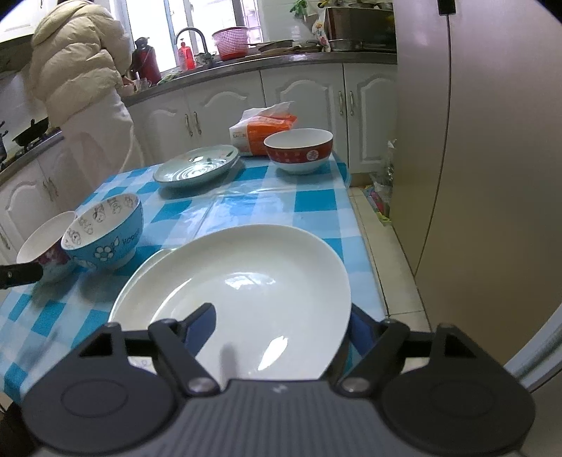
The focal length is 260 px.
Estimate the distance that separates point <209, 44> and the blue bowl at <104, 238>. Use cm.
169.7 centimetres or so.
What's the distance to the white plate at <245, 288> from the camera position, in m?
0.191 metres, roughly.
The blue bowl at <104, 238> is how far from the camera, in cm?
Depth: 22.6 centimetres.
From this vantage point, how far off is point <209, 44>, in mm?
That's 1287 millimetres.
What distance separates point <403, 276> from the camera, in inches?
About 35.5 inches.
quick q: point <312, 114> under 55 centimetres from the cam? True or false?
False.
